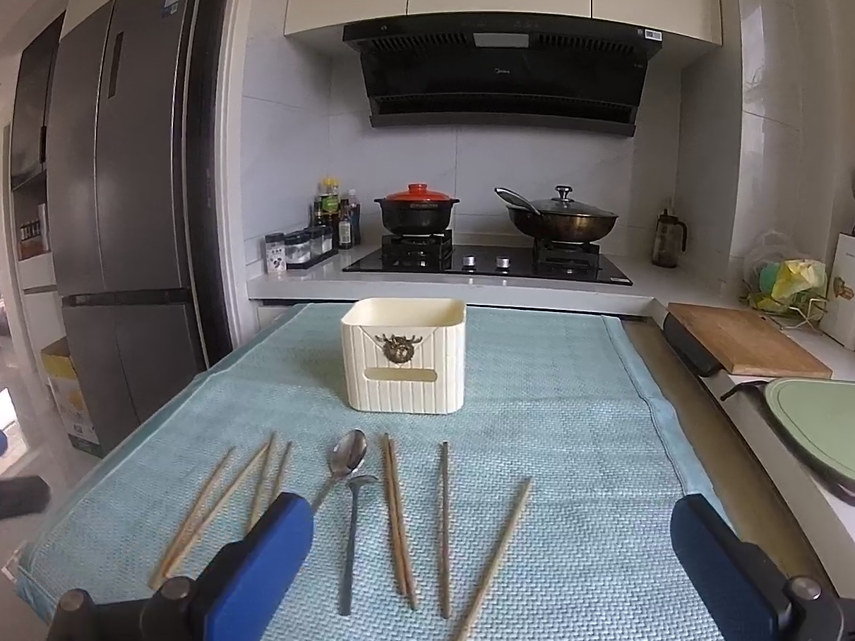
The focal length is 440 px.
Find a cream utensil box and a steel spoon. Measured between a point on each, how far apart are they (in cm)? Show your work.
Cream utensil box: at (404, 347), depth: about 53.4 cm
Steel spoon: at (357, 481), depth: about 41.6 cm
Difference across the image: about 14.3 cm
Depth difference = 53.4 - 41.6 = 11.8 cm
Total distance = sqrt(difference across the image^2 + depth difference^2) = sqrt(14.3^2 + 11.8^2) = 18.5 cm
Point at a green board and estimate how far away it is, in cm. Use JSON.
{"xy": [848, 418], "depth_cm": 43.1}
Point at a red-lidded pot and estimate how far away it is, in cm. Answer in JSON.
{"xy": [416, 210], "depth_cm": 114.4}
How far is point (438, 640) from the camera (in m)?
0.276
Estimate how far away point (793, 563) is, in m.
0.326
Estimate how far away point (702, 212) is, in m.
1.135
